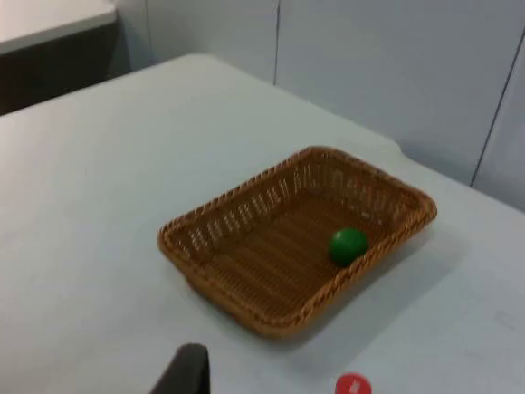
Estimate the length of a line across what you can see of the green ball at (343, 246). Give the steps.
Real size ≈ 4.4 cm
Endpoints: (331, 256), (363, 233)
Apparent size = √((363 - 331)² + (256 - 233)²) = 39 px
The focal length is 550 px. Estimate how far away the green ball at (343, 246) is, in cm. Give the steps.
Distance = focal length · real size / apparent size = 550 · 4.4 / 39 = 62.1 cm
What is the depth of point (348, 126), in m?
0.910
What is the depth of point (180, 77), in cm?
104.7
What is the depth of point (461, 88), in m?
0.759
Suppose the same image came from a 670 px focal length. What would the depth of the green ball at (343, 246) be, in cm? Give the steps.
Distance = focal length · real size / apparent size = 670 · 4.4 / 39 = 75.6 cm
